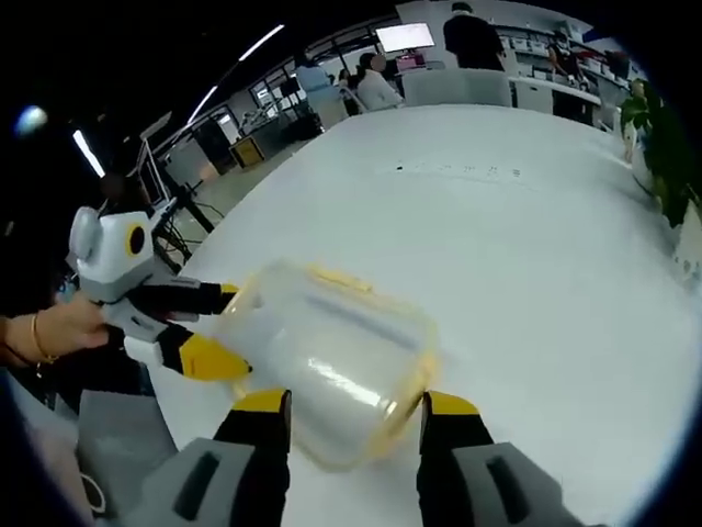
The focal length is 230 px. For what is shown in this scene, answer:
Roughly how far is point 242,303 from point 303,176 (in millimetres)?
479

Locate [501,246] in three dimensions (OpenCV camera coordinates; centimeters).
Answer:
(16.7, -4.0, 21.9)

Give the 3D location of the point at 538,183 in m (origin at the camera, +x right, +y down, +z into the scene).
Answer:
(0.292, -0.155, 0.253)

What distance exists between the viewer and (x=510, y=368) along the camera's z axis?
147 mm

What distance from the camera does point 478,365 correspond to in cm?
16.2

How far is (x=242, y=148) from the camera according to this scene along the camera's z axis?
3661mm

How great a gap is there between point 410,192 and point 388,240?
0.113 meters

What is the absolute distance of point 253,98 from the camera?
360.4 centimetres

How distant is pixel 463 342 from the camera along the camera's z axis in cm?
17.9

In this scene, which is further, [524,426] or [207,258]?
[207,258]

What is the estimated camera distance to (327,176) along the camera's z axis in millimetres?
506

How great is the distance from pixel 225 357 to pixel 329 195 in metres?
0.372

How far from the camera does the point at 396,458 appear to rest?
13.9 cm

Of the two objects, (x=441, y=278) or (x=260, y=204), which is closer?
(x=441, y=278)

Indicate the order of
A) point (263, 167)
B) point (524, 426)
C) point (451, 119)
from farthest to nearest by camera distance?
point (263, 167)
point (451, 119)
point (524, 426)

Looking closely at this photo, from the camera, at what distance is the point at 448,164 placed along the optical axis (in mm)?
363

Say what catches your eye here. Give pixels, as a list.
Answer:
- container (328, 361)

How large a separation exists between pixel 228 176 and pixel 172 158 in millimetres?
1515
